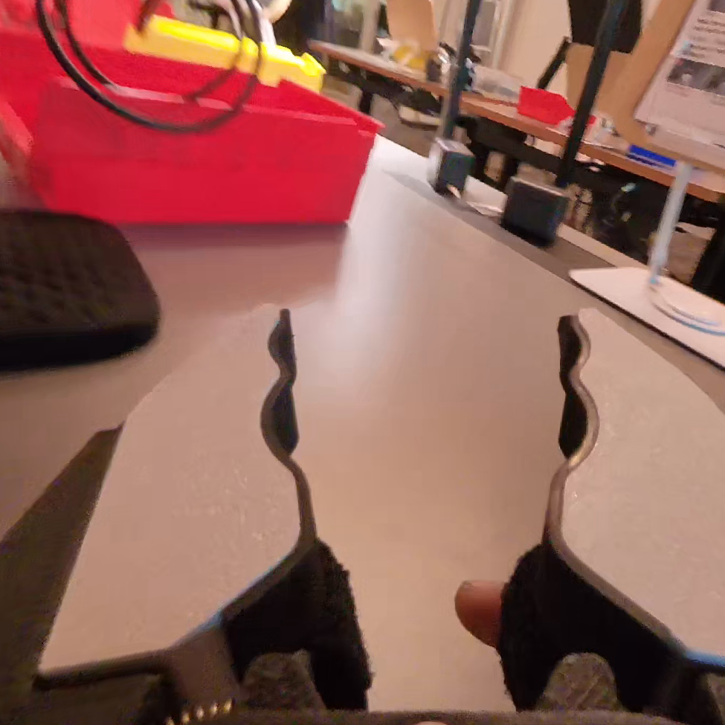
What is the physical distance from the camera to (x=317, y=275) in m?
0.490

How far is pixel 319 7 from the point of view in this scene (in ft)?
14.321

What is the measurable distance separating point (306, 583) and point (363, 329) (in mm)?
353

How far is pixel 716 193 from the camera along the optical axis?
161.1cm

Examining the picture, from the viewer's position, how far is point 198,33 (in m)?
0.986

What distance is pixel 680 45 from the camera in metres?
0.541

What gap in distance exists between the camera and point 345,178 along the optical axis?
1.896ft

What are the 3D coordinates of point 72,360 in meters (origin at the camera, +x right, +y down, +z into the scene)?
(-0.145, -0.002, 0.331)

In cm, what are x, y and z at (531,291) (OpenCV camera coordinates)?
(16.8, -7.0, 55.9)

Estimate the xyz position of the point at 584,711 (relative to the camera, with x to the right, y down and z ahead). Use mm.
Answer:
(22, 33, 55)

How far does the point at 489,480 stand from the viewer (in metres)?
0.306

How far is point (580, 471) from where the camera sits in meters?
0.081

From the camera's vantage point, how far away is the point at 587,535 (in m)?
0.072

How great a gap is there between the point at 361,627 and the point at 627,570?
0.173 meters
